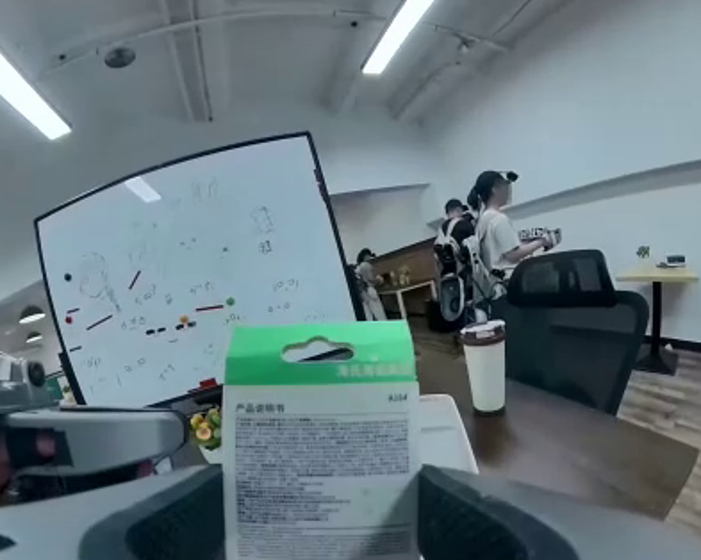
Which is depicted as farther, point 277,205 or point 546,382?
point 277,205

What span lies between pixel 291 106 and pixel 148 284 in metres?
3.21

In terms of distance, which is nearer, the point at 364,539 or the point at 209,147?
the point at 364,539

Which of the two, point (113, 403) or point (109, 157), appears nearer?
point (113, 403)

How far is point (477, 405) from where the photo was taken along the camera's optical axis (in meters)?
0.51

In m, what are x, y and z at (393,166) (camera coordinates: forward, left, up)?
(3.615, -0.580, 1.526)

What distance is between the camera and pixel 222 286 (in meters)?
0.91

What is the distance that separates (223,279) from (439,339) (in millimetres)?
3085

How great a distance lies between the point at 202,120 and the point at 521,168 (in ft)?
11.61

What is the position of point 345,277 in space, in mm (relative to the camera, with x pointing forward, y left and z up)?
(1045, 20, 11)

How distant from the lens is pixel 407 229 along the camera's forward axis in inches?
168.69

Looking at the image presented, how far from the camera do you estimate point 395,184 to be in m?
3.61

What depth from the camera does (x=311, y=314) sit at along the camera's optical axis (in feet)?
3.26

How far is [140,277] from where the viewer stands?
814mm

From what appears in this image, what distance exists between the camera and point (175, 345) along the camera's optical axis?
83.5 cm

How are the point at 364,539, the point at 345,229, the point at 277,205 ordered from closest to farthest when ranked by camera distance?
1. the point at 364,539
2. the point at 277,205
3. the point at 345,229

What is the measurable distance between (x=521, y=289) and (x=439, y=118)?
3.43m

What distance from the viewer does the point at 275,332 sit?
0.09m

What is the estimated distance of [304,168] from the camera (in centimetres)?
102.6

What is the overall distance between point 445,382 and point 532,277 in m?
0.48

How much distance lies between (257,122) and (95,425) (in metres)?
3.67

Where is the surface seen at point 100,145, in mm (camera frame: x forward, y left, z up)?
(2303, 2778, 1740)

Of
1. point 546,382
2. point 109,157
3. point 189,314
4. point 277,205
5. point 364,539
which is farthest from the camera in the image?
point 109,157
